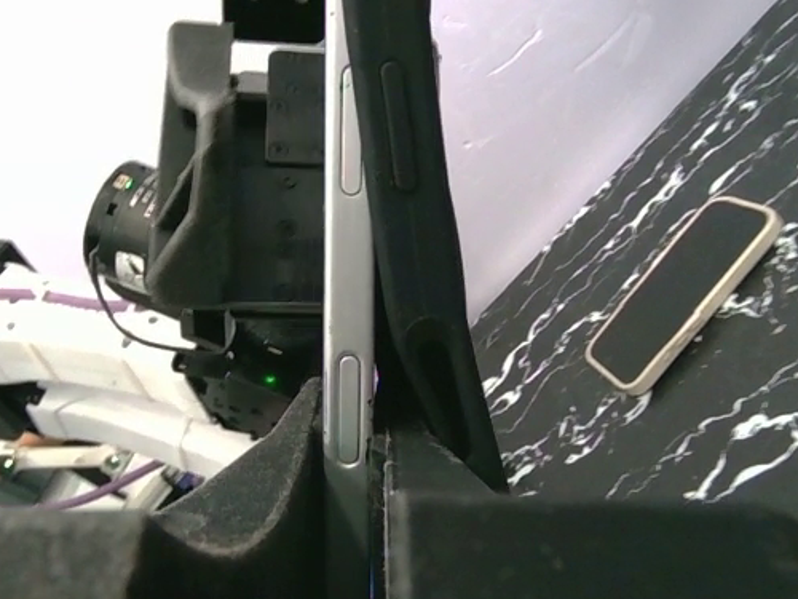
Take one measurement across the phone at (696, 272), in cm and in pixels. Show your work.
True size ≈ 15.4 cm
Edges: (607, 377), (755, 203)
Size in pixels = sqrt((755 - 607)^2 + (377 - 203)^2) = 228 px
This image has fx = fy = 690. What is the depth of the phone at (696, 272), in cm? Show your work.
Depth = focal length * true size / size in pixels = 690 * 15.4 / 228 = 46.6 cm
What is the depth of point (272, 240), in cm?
21.9
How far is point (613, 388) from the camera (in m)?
0.490
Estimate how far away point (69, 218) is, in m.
0.703
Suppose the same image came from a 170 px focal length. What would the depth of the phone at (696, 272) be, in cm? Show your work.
Depth = focal length * true size / size in pixels = 170 * 15.4 / 228 = 11.5 cm
